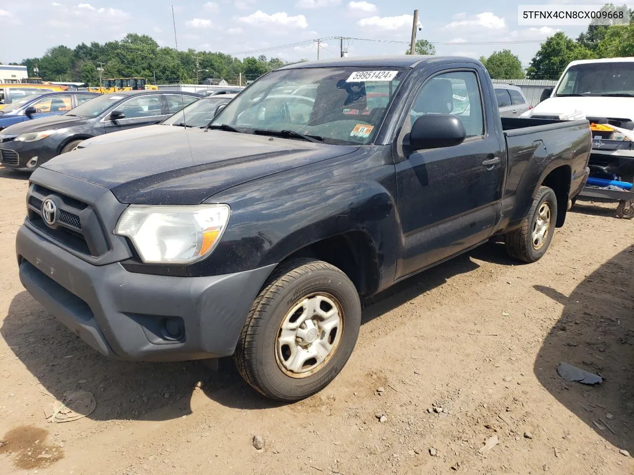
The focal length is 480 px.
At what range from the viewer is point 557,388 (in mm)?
2955

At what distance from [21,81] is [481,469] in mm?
54311

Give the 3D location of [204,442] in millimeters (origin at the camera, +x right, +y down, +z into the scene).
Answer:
(-573, 1042, 2459)

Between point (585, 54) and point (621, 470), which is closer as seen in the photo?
point (621, 470)

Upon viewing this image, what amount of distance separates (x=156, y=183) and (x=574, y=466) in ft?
8.07

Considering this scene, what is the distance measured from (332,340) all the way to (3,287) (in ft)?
10.0

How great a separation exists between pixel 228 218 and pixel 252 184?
253 mm

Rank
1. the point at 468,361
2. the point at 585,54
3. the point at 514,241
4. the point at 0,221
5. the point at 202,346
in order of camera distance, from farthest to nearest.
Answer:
the point at 585,54, the point at 0,221, the point at 514,241, the point at 468,361, the point at 202,346

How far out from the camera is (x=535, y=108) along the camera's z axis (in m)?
8.57

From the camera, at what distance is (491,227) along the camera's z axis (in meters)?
3.98

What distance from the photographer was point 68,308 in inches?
95.7

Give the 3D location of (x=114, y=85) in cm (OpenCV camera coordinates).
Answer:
(-1517, -1135, 3616)

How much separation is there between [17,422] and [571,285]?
443cm

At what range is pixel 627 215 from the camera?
6723 mm

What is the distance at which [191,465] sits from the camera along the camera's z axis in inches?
90.7

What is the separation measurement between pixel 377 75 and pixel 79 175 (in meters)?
1.98

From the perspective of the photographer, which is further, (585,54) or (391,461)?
(585,54)

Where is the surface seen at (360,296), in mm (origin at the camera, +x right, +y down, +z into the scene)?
(290, 392, 3199)

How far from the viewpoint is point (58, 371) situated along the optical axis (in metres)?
2.99

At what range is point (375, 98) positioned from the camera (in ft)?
10.4

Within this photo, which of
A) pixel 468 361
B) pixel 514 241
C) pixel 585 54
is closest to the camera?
pixel 468 361

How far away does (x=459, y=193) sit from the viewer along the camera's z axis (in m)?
3.47

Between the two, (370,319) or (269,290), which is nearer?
(269,290)
